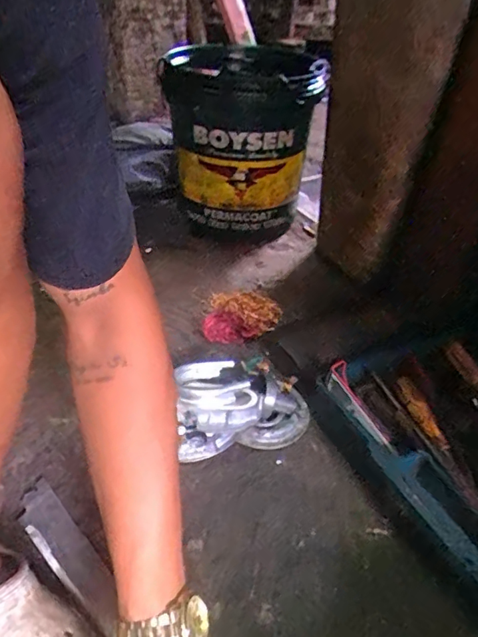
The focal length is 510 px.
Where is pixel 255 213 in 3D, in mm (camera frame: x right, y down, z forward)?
(32, -202, 966)

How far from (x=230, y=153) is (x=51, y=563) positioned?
2.224 feet

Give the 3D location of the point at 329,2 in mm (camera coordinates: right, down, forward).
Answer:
(299, -1043, 1665)

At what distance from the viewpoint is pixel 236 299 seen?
0.79m

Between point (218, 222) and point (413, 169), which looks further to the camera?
point (218, 222)

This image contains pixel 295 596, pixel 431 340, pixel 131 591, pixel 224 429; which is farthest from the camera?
pixel 431 340

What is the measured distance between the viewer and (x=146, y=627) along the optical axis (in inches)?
14.45

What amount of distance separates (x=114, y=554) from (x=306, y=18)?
1833mm

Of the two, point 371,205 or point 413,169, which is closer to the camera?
point 413,169

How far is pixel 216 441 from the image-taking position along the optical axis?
59.4cm

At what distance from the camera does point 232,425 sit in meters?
0.60

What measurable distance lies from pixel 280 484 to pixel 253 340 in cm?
24.2

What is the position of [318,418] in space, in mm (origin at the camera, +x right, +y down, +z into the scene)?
(103, 130, 657)

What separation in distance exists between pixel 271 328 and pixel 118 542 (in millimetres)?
466

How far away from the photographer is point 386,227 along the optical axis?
0.77 m

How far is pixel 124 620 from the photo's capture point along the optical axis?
370mm

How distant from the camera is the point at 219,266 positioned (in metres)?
0.98

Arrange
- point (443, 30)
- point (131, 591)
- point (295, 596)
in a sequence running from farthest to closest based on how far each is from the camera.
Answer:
point (443, 30) > point (295, 596) > point (131, 591)

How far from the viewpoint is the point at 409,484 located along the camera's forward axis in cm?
52.7

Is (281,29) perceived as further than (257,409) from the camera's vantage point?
Yes

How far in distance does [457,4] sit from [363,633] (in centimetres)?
73.8

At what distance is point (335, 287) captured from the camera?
935mm

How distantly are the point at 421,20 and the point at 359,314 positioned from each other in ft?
1.52
